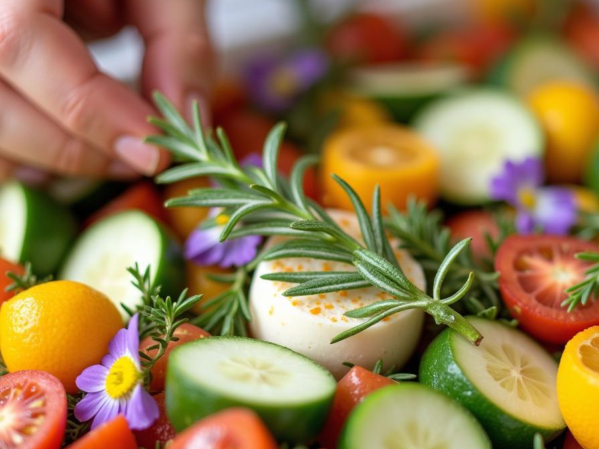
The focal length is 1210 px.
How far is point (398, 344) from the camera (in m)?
0.315
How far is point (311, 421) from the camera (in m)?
0.275
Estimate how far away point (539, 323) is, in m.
0.312
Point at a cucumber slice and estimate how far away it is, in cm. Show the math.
Pixel: (249, 386)
Edge pixels: (166, 371), (332, 399)
Apparent size = √((332 - 166)² + (399 - 371)²) = 168 px
Physical size ≈ 3.8 cm
Distance = focal length · physical size / apparent size = 1210 · 3.8 / 168 = 27.4 cm
